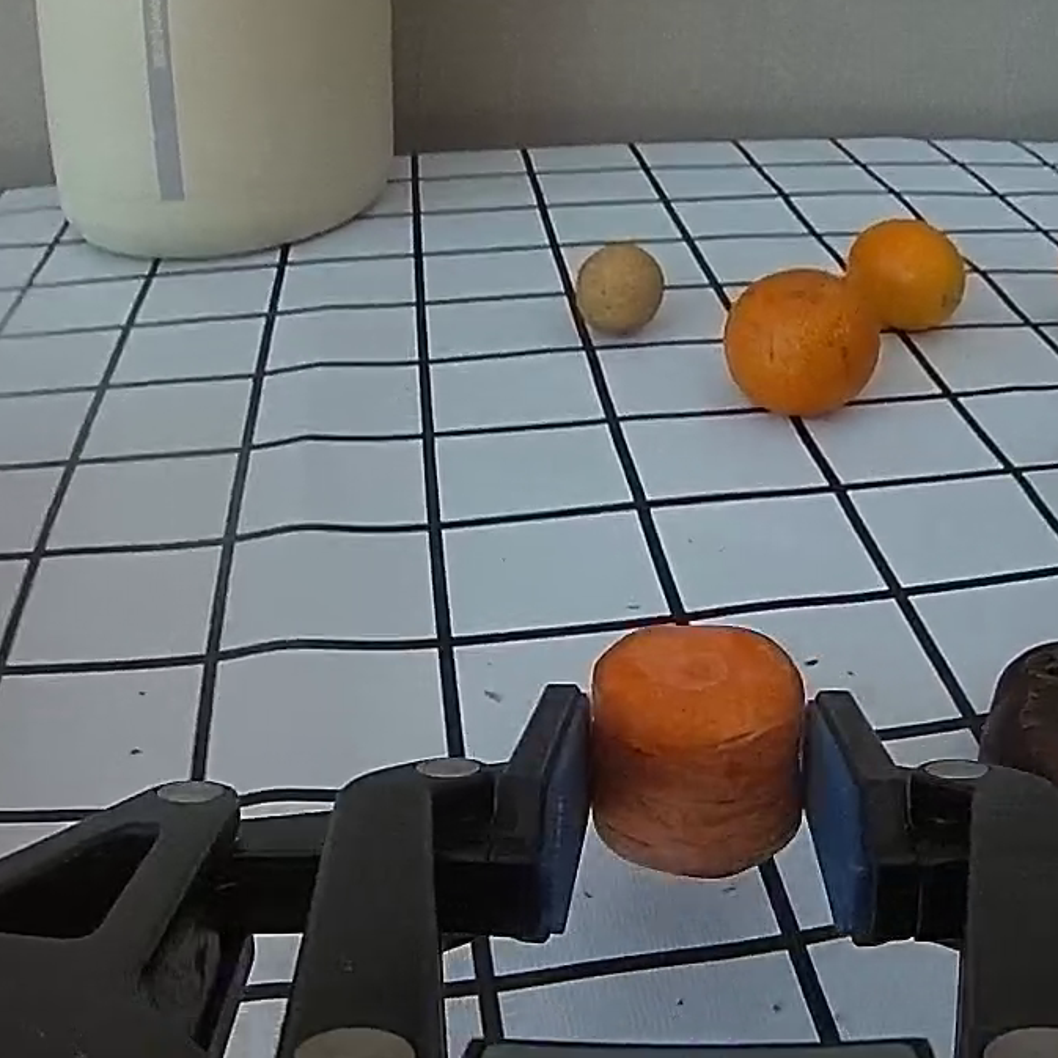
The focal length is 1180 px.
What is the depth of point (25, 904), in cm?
7.4
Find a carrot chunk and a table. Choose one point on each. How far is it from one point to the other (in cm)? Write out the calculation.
Carrot chunk: at (698, 744), depth ≈ 13.2 cm
Table: at (153, 484), depth ≈ 26.4 cm
Difference in the image plane ≈ 13.4 cm
Depth difference = 26.4 - 13.2 = 13.2 cm
Distance = √(difference in the image plane² + depth difference²) = √(13.4² + 13.2²) = 18.8 cm
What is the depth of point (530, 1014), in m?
0.153
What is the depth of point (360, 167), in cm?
40.4
